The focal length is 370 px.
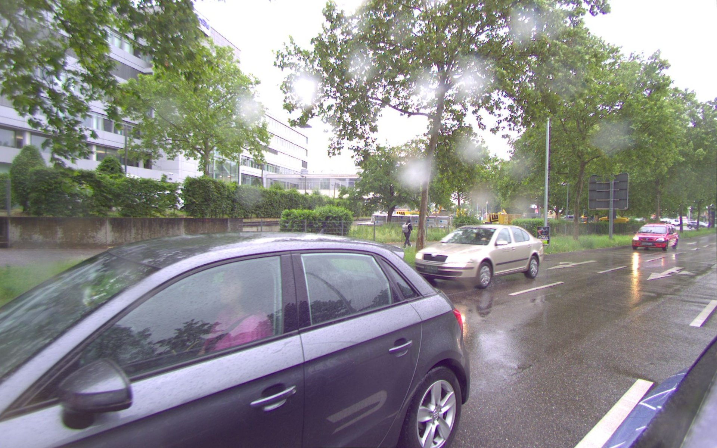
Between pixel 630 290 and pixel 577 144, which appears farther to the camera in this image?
pixel 577 144

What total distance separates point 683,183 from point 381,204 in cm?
3749

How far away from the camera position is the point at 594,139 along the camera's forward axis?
21.7m

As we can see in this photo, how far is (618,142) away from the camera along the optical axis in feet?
67.2

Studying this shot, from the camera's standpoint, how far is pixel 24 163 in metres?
14.1

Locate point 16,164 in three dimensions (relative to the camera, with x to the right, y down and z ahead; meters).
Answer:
(-12.72, -2.02, 13.98)

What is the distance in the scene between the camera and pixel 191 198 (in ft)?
56.3

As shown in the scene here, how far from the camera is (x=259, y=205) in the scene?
22837 millimetres

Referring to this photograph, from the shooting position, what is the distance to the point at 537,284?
8998mm

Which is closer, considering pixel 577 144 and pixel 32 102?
pixel 32 102

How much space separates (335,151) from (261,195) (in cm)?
1024

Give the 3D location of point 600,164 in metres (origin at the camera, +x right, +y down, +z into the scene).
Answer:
(18.17, -3.95, 27.33)

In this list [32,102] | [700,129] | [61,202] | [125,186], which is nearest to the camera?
[32,102]

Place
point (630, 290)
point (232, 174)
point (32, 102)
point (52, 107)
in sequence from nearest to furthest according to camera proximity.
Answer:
point (32, 102)
point (52, 107)
point (630, 290)
point (232, 174)

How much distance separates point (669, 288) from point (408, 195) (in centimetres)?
2404

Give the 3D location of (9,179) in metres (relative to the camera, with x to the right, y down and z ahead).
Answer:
(-12.15, -1.38, 13.08)

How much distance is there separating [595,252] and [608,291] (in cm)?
1466

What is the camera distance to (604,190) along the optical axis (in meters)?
29.1

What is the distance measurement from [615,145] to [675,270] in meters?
11.9

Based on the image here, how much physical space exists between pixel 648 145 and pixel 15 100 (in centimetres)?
2640

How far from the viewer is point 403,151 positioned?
35784 mm

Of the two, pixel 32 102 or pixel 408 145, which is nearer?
pixel 32 102

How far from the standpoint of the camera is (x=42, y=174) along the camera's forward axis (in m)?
13.6
